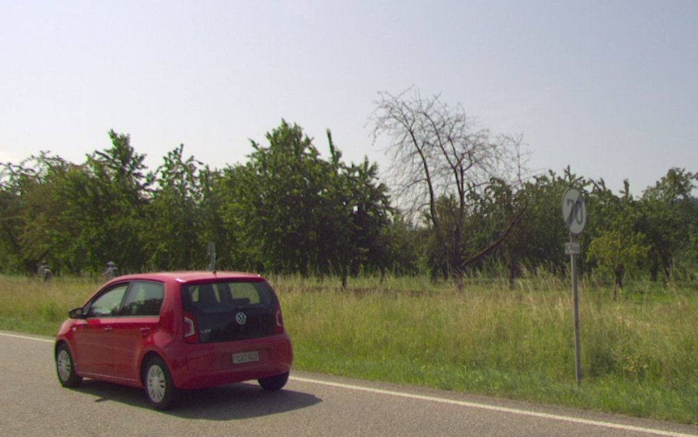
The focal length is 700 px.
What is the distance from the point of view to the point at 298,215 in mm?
33339

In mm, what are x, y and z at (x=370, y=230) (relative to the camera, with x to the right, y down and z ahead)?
(1307, 648, 38594)

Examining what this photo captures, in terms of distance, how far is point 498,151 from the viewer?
119 feet

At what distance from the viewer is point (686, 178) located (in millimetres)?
44090

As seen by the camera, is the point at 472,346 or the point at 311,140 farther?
the point at 311,140

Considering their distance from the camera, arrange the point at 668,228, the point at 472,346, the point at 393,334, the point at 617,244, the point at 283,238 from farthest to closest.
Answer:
the point at 668,228
the point at 283,238
the point at 617,244
the point at 472,346
the point at 393,334

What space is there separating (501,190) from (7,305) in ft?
92.7

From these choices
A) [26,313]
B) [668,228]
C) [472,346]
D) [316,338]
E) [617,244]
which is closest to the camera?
[316,338]

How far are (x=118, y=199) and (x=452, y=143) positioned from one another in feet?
65.9

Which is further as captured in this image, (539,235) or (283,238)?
(539,235)

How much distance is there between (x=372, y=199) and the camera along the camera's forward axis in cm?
3979

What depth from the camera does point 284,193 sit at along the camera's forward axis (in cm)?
3311

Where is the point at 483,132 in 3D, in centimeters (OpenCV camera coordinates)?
(686, -422, 3502)

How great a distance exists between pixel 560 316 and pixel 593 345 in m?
2.02

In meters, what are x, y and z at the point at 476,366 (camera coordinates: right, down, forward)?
(2.00, 2.24, 10.66)

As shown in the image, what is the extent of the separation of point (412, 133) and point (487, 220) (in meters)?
10.6

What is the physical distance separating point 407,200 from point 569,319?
23.2 meters

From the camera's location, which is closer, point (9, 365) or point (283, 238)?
point (9, 365)

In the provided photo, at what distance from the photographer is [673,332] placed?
9294mm

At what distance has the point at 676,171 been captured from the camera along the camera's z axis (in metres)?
44.3

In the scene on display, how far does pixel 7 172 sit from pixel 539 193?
40227 mm

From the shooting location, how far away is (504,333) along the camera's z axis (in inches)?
440

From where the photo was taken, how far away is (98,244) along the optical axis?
41.6 metres
